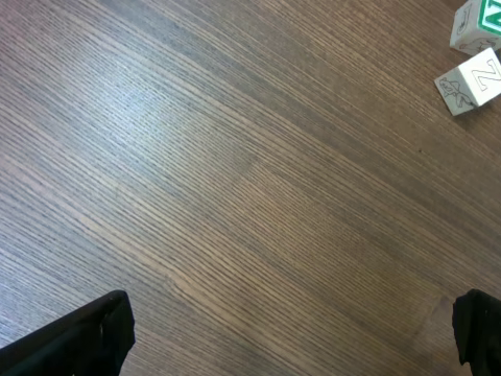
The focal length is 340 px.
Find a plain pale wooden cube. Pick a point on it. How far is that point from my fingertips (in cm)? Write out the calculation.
Where the fingertips would meet: at (296, 308), depth ≈ 9.5 cm
Plain pale wooden cube: at (476, 81), depth ≈ 22.4 cm
Ahead = object depth − fingertip depth = 22.4 − 9.5 = 12.9 cm
Right of the fingertips ≈ 11.8 cm
Down from the fingertips ≈ -10.5 cm
Distance = √(ahead² + right² + down²) = √(12.9² + 11.8² + (-10.5)²) = 20.4 cm
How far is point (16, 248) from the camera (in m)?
0.20
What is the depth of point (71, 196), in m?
0.20
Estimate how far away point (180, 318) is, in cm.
21.2
